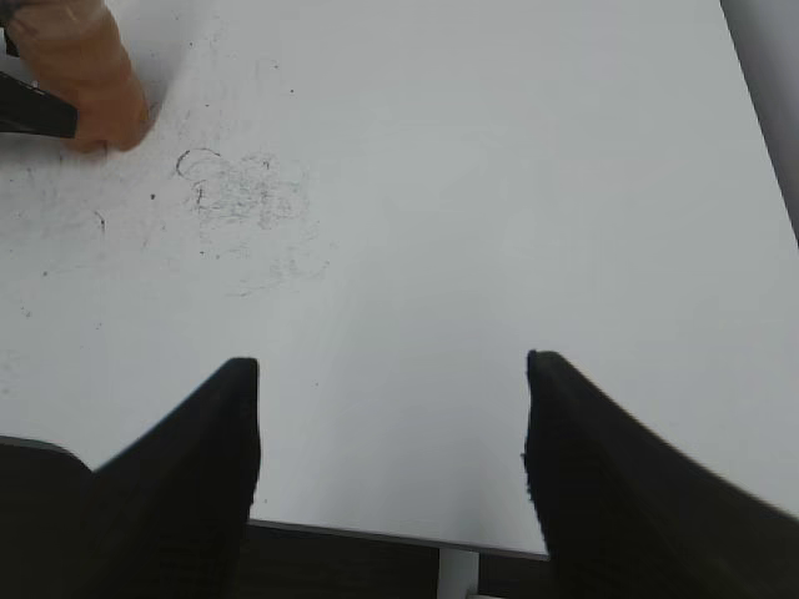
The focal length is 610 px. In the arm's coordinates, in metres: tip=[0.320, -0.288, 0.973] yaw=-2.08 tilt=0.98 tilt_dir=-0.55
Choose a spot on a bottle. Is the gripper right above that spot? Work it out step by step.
Bottle: pixel (68, 40)
Spot straight below the gripper: (359, 554)
Gap right in the image ~ -0.167 m
Gap up in the image ~ 0.247 m
Image right, in the arm's axes = (cos(yaw), sin(yaw)) = (cos(-2.08), sin(-2.08)) = (-0.487, -0.873)
Image up, in the arm's axes = (-sin(yaw), cos(yaw)) = (0.873, -0.487)
Move = gap right * image right + gap up * image up = -0.167 * (-0.487, -0.873) + 0.247 * (0.873, -0.487) = (0.297, 0.026) m
New position = tip + move = (0.320, -0.288) + (0.297, 0.026) = (0.617, -0.262) m
Distance to move = sqrt(0.297**2 + 0.026**2) = 0.298 m
Lined up (within 0.02 m)? 0.298 >= 0.02, so no
